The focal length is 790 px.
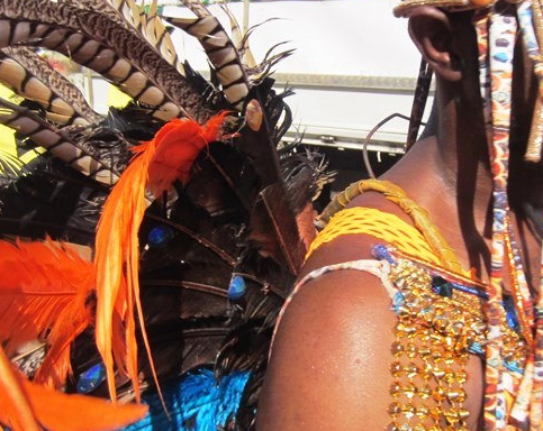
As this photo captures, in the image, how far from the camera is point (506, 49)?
116 centimetres

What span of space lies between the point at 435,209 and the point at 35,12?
705 mm

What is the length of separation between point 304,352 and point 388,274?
169 mm

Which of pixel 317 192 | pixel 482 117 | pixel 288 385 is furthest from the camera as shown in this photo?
pixel 317 192

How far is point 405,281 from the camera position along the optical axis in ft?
3.68

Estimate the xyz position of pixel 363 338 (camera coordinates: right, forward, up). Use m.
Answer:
(0.13, 1.07, -0.17)

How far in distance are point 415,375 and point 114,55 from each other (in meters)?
0.64

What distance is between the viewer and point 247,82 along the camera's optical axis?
1.43 m

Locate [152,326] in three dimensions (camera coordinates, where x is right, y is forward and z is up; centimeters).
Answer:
(-20, 137, -19)

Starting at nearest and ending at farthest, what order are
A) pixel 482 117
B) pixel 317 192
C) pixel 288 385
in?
pixel 288 385 < pixel 482 117 < pixel 317 192

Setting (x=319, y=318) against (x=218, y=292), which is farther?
(x=218, y=292)

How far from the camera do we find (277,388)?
1.08 metres

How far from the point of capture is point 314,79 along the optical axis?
694 cm

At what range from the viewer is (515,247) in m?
1.26

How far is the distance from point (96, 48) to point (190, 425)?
707mm

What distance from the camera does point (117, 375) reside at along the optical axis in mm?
1327

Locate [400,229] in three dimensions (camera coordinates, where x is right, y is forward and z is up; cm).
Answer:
(20, 122, -2)

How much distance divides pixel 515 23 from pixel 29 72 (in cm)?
84

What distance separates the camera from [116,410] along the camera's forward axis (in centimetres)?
87

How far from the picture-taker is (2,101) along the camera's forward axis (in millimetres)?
1285

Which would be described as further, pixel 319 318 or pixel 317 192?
pixel 317 192

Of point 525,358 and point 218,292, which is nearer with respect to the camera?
point 525,358

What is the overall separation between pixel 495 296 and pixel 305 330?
306mm
